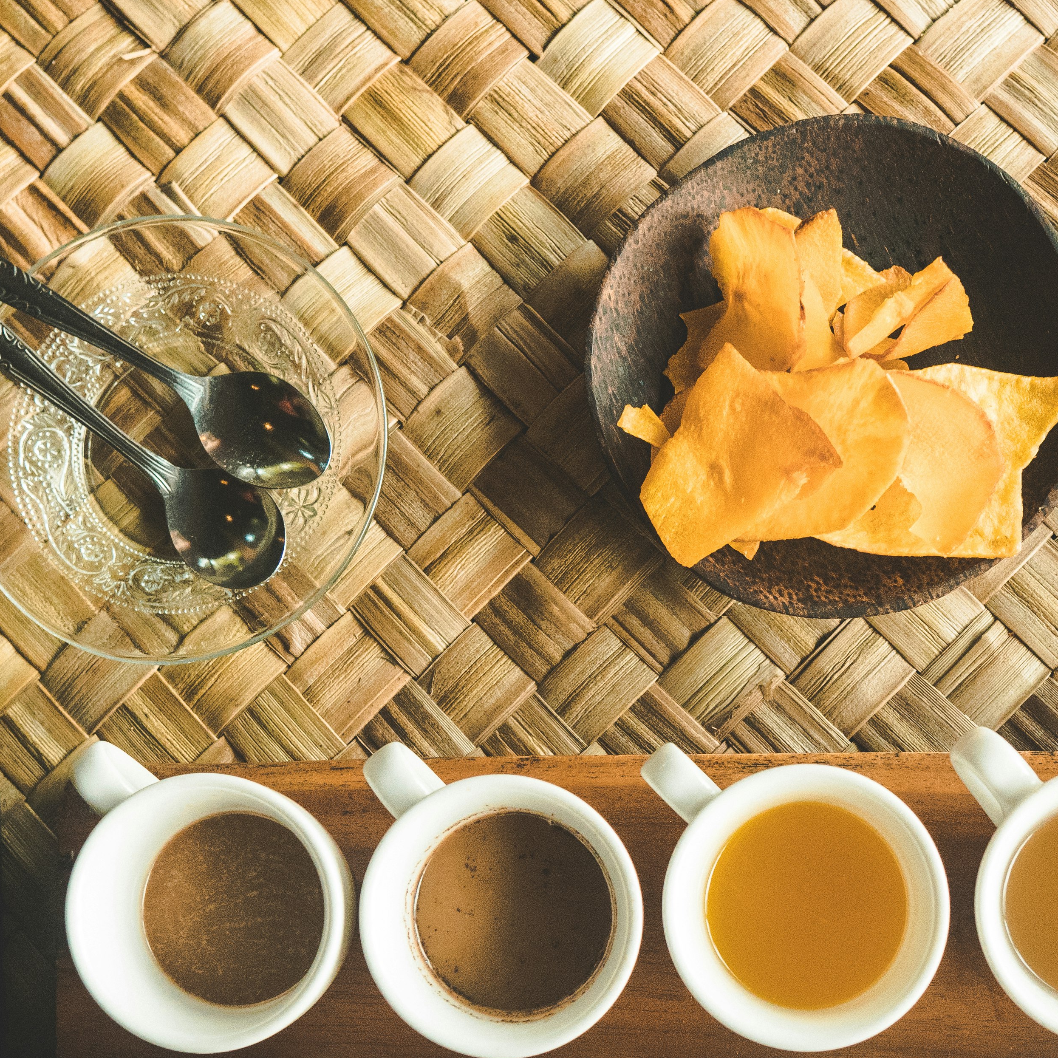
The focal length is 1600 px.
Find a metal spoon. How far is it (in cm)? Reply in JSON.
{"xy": [217, 403], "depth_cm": 40.5}
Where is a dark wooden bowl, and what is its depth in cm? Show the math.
Location: (883, 227)
Edge pixels: (618, 476), (1025, 196)
Span in the image = sqrt((1025 - 618)**2 + (476 - 196)**2) = 494 px
Physical span ~ 12.5 cm
Distance from the camera = focal length * physical span / span in the image = 1600 * 12.5 / 494 = 40.5 cm
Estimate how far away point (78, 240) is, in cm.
41.4
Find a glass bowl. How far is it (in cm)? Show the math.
Location: (100, 499)
Edge pixels: (44, 627), (289, 244)
Span in the image = sqrt((289 - 44)**2 + (627 - 244)**2) = 455 px
Physical span ~ 11.7 cm
Distance from the camera = focal length * physical span / span in the image = 1600 * 11.7 / 455 = 41.1 cm
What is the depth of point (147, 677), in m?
0.42
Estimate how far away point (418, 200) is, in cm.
42.7
